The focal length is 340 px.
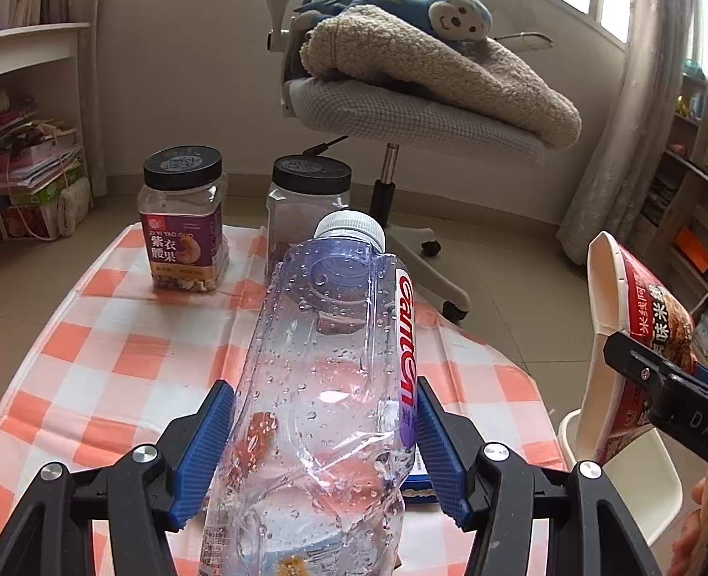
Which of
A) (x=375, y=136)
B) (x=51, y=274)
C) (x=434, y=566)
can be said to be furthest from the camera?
(x=51, y=274)

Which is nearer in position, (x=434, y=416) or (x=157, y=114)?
(x=434, y=416)

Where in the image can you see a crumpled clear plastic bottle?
(327, 378)

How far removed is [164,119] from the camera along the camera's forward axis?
988mm

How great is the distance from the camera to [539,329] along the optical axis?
915 millimetres

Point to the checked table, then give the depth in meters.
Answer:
(116, 366), 0.293 meters

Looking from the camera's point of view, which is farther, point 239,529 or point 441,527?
point 441,527

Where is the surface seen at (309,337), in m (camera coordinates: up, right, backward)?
(-0.016, -0.015, -0.112)

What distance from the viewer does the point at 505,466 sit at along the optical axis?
6.8cm

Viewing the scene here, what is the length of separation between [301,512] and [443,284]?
30.89 inches

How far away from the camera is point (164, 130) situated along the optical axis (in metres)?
1.013

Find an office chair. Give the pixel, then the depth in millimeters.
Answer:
(410, 117), 423 millimeters

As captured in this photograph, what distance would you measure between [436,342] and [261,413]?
0.339 metres

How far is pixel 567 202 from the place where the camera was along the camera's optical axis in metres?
1.358

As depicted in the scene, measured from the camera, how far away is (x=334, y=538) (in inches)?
2.74

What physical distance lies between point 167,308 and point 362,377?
0.353 meters

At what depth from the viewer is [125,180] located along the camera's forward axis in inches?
42.58

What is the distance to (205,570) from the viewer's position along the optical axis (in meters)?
0.063

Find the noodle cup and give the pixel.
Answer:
(631, 328)

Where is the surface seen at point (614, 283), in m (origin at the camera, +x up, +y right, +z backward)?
(0.004, 0.157, -0.161)

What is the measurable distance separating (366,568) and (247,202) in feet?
4.147
